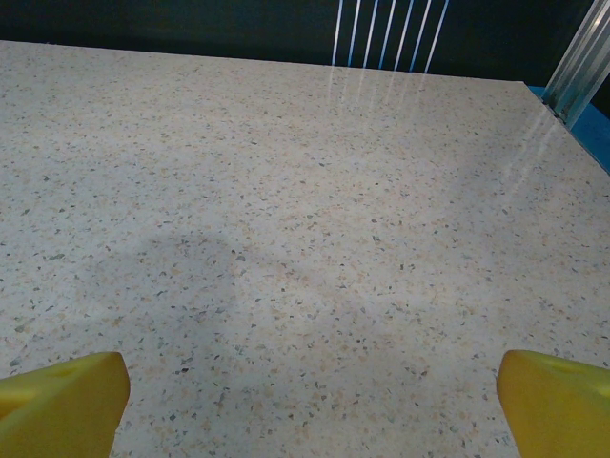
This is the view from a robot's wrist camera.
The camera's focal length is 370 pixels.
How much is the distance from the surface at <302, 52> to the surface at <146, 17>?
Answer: I'd say 17 cm.
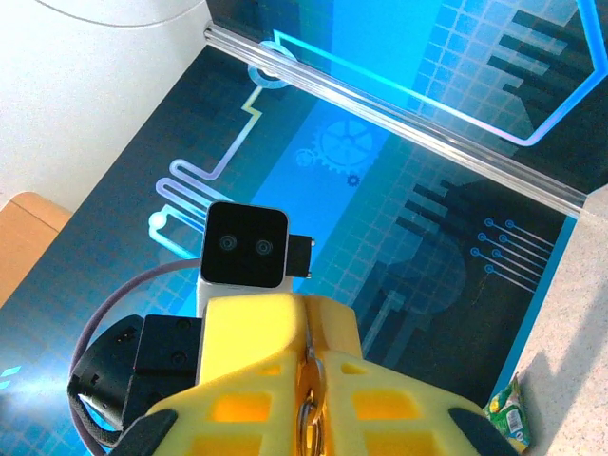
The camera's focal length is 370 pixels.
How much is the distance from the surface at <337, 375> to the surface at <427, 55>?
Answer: I'd say 74 cm.
